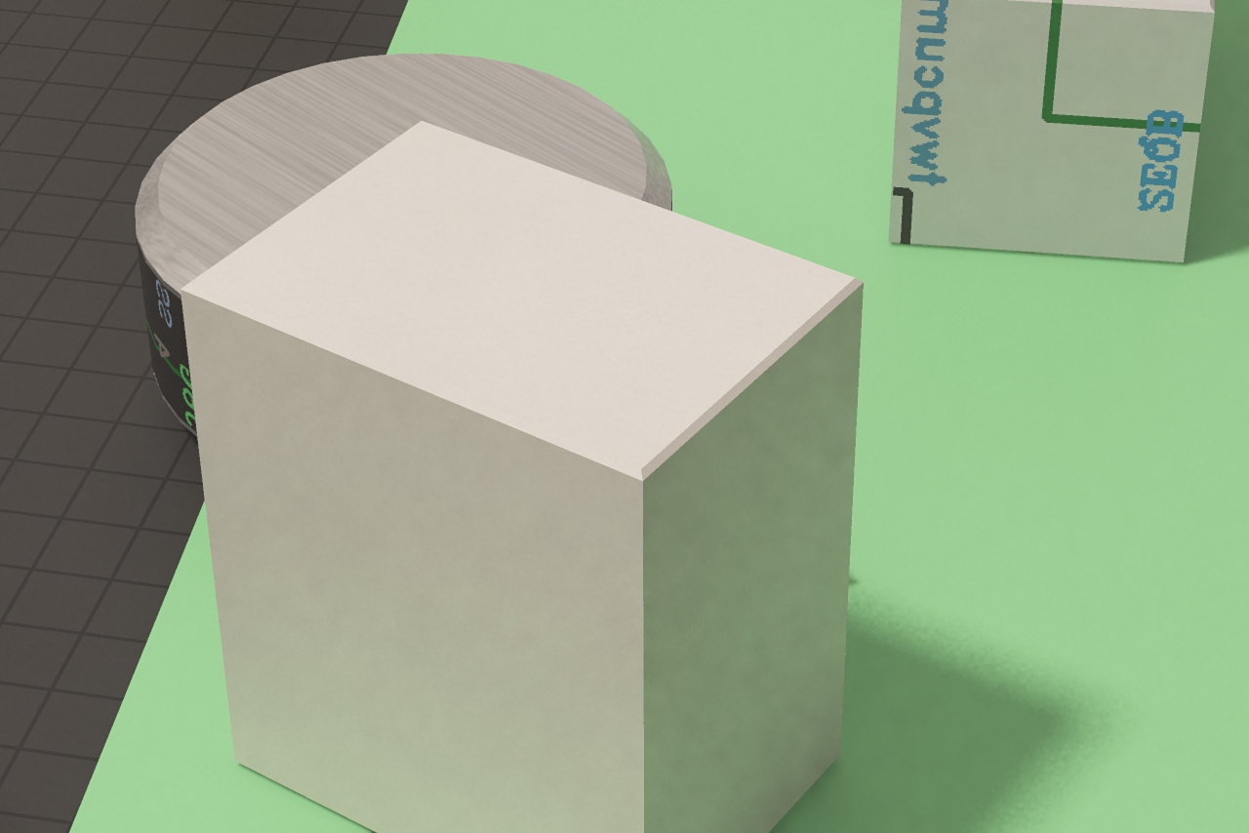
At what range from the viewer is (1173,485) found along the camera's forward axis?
0.46 meters

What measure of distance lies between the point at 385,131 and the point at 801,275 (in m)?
0.13

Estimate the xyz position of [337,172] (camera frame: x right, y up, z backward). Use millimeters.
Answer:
(-45, 39, -470)

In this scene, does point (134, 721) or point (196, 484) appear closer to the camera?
point (134, 721)

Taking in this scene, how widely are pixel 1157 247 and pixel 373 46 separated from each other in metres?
0.16

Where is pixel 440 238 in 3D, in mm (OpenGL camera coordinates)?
(-23, 22, -371)

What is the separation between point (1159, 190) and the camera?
502 mm

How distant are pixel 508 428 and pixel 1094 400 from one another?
0.16 metres

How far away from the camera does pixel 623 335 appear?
354 mm

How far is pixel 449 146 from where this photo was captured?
0.39 meters

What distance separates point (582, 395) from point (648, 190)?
0.413 ft

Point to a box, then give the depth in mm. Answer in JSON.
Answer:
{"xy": [526, 501], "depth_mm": 346}

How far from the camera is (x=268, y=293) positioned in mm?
362

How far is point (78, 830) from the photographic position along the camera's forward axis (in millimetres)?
401

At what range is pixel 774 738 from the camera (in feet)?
1.28

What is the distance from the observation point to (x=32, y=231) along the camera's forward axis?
0.53 meters

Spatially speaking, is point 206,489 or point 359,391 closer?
point 359,391
